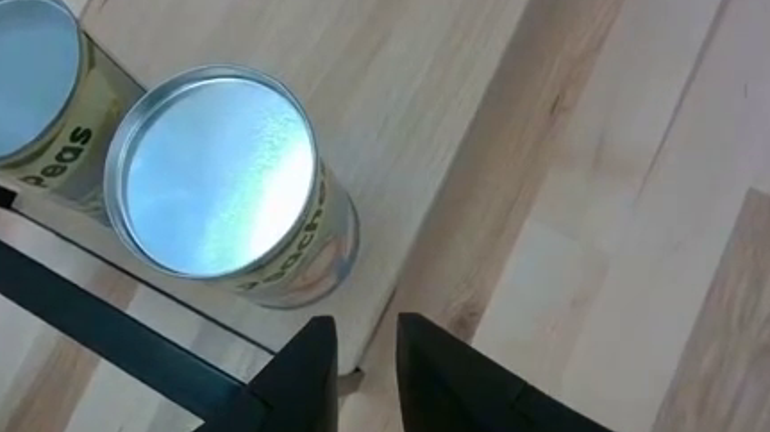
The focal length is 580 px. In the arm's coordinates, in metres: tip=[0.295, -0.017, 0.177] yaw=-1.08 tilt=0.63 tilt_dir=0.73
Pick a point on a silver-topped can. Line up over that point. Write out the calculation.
Silver-topped can: at (22, 91)
Going straight down, the gripper lands at: (398, 373)
Gap right in the picture ≈ -0.119 m
Gap up in the picture ≈ 0.091 m
Picture right, in the arm's axes = (cos(yaw), sin(yaw)) = (cos(-1.08), sin(-1.08)) = (0.471, -0.882)
Picture up, in the arm's axes = (-sin(yaw), cos(yaw)) = (0.882, 0.471)
Move = gap right × picture right + gap up × picture up = -0.119 × (0.471, -0.882) + 0.091 × (0.882, 0.471) = (0.024, 0.148) m
Goal = tip + move = (0.295, -0.017) + (0.024, 0.148) = (0.319, 0.131) m
Distance to move = √(0.024² + 0.148²) = 0.150 m
Lined up already (within 0.02 m)? 0.150 ≥ 0.02, so no
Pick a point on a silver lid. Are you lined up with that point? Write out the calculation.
Silver lid: at (211, 159)
Going straight down, the gripper lands at: (398, 373)
Gap right in the picture ≈ -0.050 m
Gap up in the picture ≈ 0.061 m
Picture right, in the arm's axes = (cos(yaw), sin(yaw)) = (cos(-1.08), sin(-1.08)) = (0.471, -0.882)
Picture up, in the arm's axes = (-sin(yaw), cos(yaw)) = (0.882, 0.471)
Move = gap right × picture right + gap up × picture up = -0.050 × (0.471, -0.882) + 0.061 × (0.882, 0.471) = (0.030, 0.073) m
Goal = tip + move = (0.295, -0.017) + (0.030, 0.073) = (0.325, 0.056) m
Distance to move = √(0.030² + 0.073²) = 0.079 m
Lined up (within 0.02 m)? 0.079 ≥ 0.02, so no
